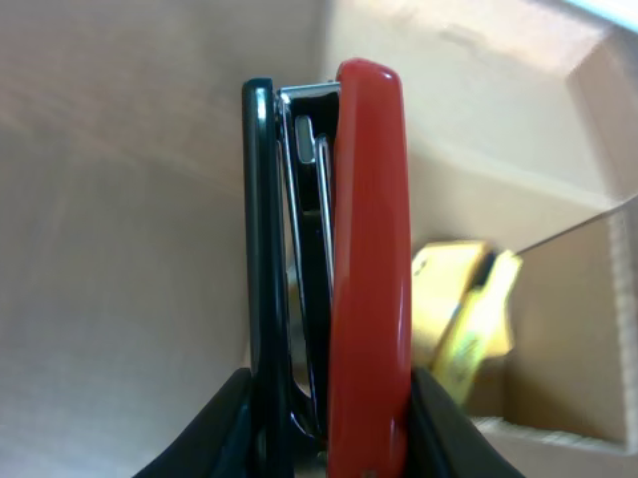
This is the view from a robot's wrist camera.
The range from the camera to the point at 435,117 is 10in.
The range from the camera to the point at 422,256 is 12in.
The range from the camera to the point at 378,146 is 3in.
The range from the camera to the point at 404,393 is 3in.
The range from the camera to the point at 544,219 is 11in.
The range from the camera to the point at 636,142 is 10in.
